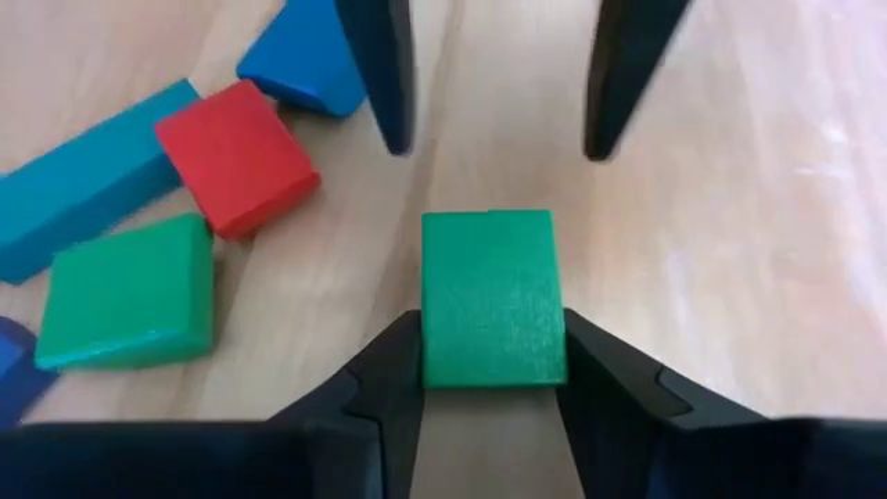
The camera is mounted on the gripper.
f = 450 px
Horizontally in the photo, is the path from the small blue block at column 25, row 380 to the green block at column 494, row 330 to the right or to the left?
right
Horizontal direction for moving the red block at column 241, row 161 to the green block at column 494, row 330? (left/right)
right
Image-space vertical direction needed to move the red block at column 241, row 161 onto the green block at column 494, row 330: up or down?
down
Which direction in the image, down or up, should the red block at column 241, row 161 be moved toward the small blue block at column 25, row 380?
down
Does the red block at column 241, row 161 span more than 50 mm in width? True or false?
false
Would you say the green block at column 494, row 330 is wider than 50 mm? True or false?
false
